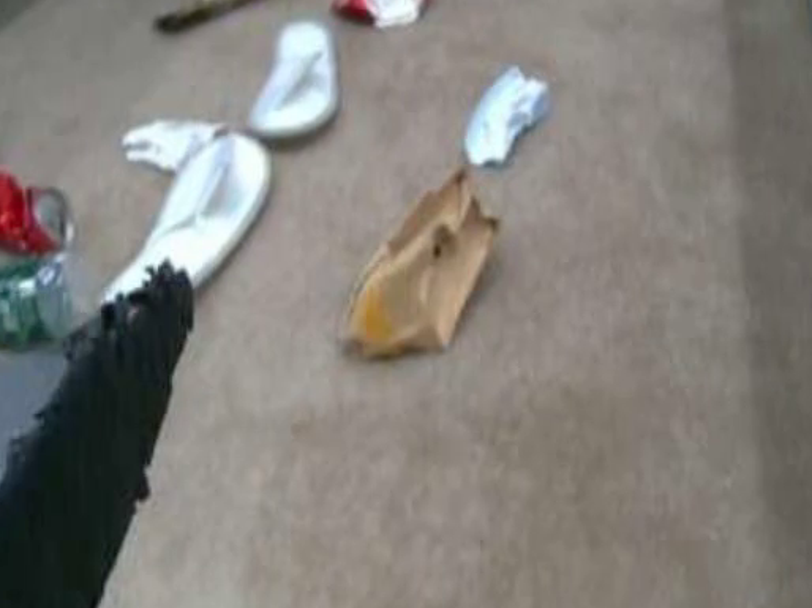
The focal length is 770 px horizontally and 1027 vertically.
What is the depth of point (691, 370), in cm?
67.0
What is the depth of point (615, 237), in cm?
80.1
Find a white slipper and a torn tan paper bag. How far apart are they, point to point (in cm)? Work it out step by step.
White slipper: at (297, 100), depth: about 95.9 cm
Torn tan paper bag: at (413, 289), depth: about 68.2 cm
Difference in the image plane: about 23.9 cm
Depth difference = 95.9 - 68.2 = 27.7 cm
Straight-line distance = sqrt(difference in the image plane^2 + depth difference^2) = sqrt(23.9^2 + 27.7^2) = 36.6 cm
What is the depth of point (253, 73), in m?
1.08
